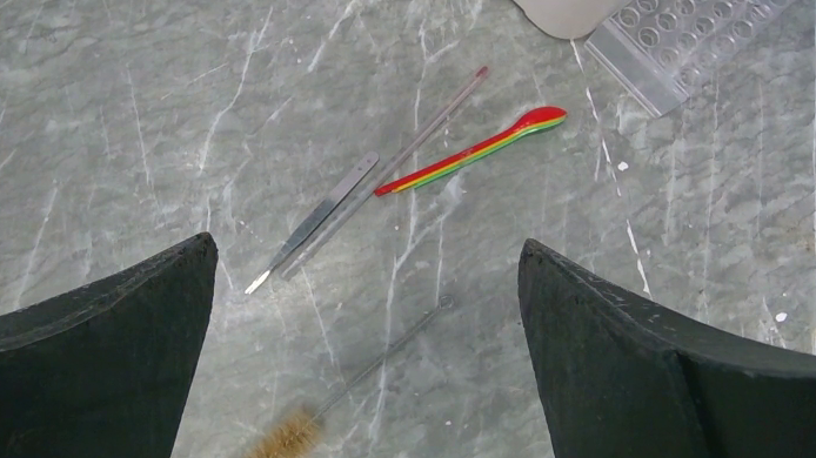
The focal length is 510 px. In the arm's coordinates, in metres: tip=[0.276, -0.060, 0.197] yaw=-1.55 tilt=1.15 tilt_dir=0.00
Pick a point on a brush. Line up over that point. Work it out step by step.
Brush: at (291, 440)
Where the gripper would land: (363, 287)
Error right in the image ≈ -0.042 m
Error up in the image ≈ -0.092 m
Image right, in the arm's axes = (cos(yaw), sin(yaw)) = (cos(-1.55), sin(-1.55)) = (0.021, -1.000)
Image up, in the arm's axes = (-sin(yaw), cos(yaw)) = (1.000, 0.021)
Move = error right × image right + error up × image up = -0.042 × (0.021, -1.000) + (-0.092) × (1.000, 0.021) = (-0.093, 0.040) m
Target = tip + move = (0.276, -0.060) + (-0.093, 0.040) = (0.183, -0.020) m
Distance to move = √((-0.093)² + 0.040²) = 0.101 m
Lined up to begin with (within 0.02 m)? 0.101 ≥ 0.02, so no
